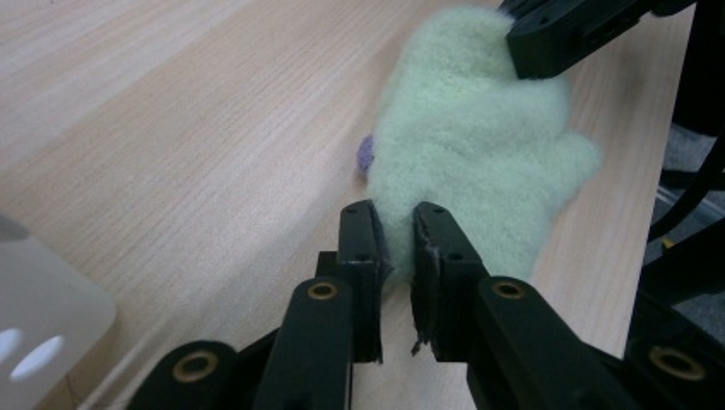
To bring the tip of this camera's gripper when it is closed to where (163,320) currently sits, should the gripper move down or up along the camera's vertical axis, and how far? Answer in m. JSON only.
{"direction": "down", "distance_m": 0.023}

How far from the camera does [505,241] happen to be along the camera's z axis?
0.338 feet

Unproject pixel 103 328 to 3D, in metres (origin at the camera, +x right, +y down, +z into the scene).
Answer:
(-0.063, 0.030, 0.089)

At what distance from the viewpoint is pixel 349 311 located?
0.061 meters

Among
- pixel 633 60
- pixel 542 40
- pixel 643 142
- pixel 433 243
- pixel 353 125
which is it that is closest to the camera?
pixel 433 243

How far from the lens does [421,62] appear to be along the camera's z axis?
127 mm

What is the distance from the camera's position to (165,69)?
0.132 metres

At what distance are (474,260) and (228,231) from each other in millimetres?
75

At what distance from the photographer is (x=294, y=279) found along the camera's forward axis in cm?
11.1

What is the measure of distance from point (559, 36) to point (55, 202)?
0.498 ft

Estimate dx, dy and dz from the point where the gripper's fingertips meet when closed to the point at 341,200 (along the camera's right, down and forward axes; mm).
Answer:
(-17, -9, 13)

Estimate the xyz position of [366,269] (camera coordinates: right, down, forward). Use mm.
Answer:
(1, 12, 71)

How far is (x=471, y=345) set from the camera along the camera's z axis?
0.230ft

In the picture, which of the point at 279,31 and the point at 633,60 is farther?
the point at 633,60

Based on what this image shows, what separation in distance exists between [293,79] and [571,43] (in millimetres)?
95

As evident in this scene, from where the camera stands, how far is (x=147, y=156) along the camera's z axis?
0.117 metres

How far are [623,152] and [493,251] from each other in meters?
0.116

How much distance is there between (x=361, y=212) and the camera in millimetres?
90

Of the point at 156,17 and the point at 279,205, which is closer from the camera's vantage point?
the point at 279,205

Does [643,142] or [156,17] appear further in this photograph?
[643,142]

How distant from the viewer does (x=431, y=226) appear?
0.271 feet

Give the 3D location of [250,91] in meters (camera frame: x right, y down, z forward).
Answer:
(-0.041, -0.042, 0.137)

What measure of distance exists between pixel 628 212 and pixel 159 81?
0.191 m

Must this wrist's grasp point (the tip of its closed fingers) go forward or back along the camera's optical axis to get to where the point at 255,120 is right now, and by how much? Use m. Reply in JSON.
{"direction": "forward", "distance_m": 0.018}

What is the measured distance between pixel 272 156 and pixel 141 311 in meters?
0.061

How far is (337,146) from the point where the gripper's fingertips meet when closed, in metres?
0.041

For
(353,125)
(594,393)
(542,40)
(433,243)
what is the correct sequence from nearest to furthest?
(594,393)
(433,243)
(542,40)
(353,125)
